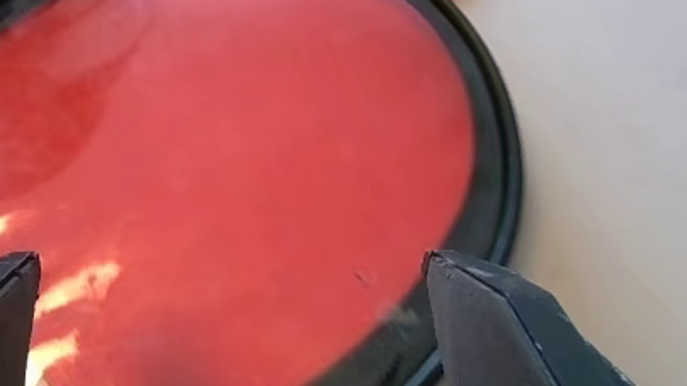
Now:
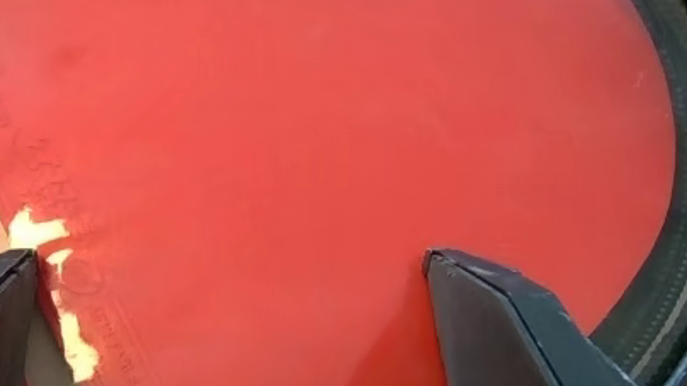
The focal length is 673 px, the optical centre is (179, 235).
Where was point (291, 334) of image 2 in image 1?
[200, 334]
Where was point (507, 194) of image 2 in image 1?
[343, 206]
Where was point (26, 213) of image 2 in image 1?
hidden
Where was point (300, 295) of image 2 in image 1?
[203, 306]
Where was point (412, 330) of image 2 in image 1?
[286, 316]
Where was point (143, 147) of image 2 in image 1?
[80, 223]
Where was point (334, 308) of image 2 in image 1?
[228, 311]
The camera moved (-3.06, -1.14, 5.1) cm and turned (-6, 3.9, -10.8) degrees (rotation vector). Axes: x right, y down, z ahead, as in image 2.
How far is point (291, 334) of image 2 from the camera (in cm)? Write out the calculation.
Match in image 1: (200, 334)
Lens distortion: small
With the camera's turn undone = (200, 334) rotated by (6, -3.9, 10.8) degrees = (142, 261)
Parallax in x = 142 - 291 = -149 px
Pixels from centre = 142 - 179 = -37 px
Depth = (focal length * move right - pixels from centre * move ahead) / parallax = (673 * (-3.06) - (-37) * 5.1) / (-149) = (-2059.38 - (-188.7)) / (-149) = -1870.68 / (-149) = 12.6 cm
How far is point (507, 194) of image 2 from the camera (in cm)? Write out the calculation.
Match in image 1: (343, 206)
Lens distortion: small
With the camera's turn undone = (343, 206) rotated by (6, -3.9, 10.8) degrees = (306, 163)
Parallax in x = 306 - 507 = -201 px
Pixels from centre = 306 - 179 = 127 px
Depth = (focal length * move right - pixels from centre * move ahead) / parallax = (673 * (-3.06) - 127 * 5.1) / (-201) = (-2059.38 - 647.7) / (-201) = -2707.08 / (-201) = 13.5 cm
